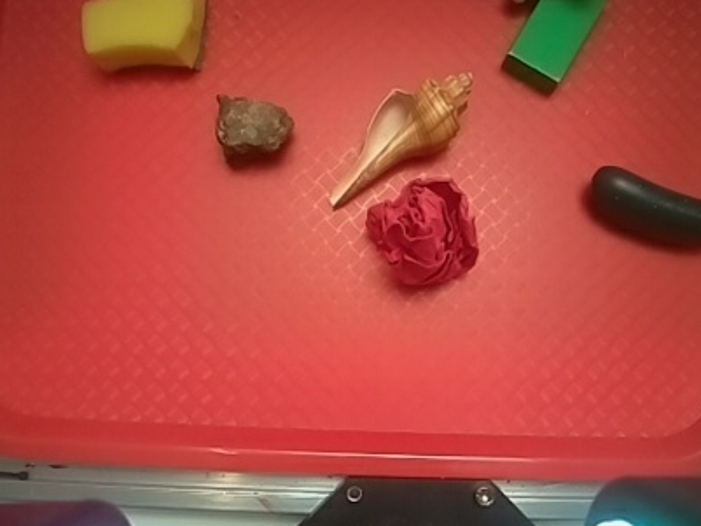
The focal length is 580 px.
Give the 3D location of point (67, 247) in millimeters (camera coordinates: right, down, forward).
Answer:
(-144, -9, 290)

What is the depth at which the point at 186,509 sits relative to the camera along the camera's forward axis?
0.884 ft

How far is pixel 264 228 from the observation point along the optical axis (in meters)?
0.290

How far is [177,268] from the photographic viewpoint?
0.943 ft

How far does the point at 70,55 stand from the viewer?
1.002 ft

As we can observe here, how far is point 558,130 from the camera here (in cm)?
29.5

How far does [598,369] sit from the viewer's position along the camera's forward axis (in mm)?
277

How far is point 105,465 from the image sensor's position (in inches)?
10.75

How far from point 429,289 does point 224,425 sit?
0.120 metres

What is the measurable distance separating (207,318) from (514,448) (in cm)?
16.1

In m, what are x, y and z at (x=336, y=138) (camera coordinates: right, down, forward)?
(-0.007, -0.062, 0.296)

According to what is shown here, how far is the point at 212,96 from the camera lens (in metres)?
0.301

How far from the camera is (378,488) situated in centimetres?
25.2

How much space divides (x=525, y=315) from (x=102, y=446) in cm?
21.3

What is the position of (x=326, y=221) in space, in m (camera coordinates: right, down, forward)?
(-0.012, -0.021, 0.290)

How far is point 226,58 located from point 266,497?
0.222 metres

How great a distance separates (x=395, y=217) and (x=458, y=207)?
28mm

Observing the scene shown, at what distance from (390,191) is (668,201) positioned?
0.132 meters
